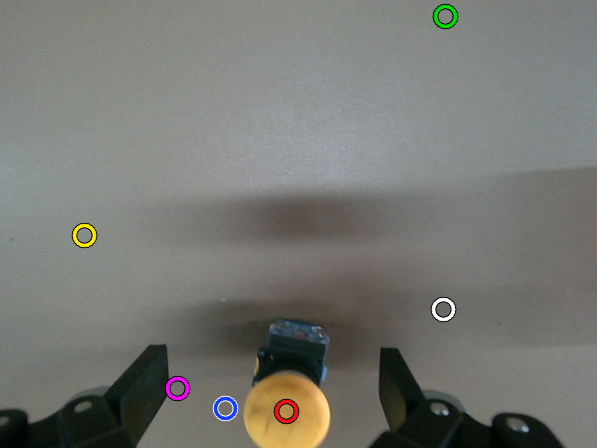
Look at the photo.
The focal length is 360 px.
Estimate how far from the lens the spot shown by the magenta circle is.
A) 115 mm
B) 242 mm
B)
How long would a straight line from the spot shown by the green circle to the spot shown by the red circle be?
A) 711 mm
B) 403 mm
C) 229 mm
C)
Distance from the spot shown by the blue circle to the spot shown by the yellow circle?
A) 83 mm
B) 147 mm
B)
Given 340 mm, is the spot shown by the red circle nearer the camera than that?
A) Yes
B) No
A)
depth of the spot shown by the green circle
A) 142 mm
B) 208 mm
B)
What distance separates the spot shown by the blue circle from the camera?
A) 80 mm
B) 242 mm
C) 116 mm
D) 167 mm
B)
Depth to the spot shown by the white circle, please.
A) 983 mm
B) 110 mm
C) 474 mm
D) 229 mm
D)
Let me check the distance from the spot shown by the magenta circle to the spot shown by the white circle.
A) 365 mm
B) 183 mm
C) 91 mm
B)
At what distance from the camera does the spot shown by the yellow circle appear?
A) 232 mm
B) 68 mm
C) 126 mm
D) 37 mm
A)
